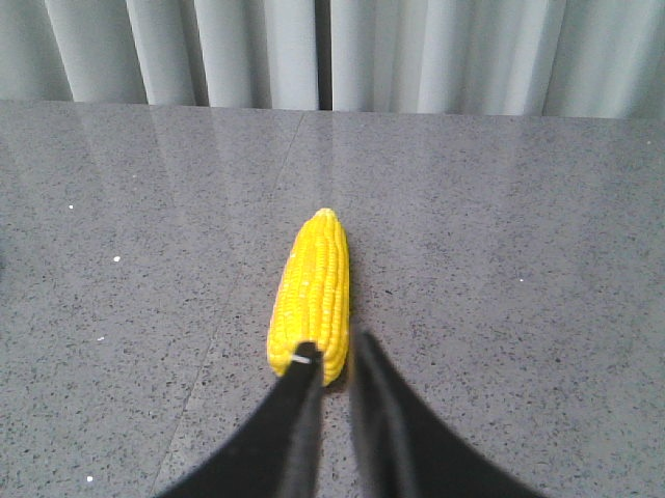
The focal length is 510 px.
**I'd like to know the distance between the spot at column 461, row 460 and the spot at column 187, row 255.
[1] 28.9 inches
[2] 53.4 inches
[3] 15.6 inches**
3

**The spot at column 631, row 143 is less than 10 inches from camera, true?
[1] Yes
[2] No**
2

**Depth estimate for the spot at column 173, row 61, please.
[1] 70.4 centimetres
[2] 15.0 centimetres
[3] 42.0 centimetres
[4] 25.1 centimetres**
1

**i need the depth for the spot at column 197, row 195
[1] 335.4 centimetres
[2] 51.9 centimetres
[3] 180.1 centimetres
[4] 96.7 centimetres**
2

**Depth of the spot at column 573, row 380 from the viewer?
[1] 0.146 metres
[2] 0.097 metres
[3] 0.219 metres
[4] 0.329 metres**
4

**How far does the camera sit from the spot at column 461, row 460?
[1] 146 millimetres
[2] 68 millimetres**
2

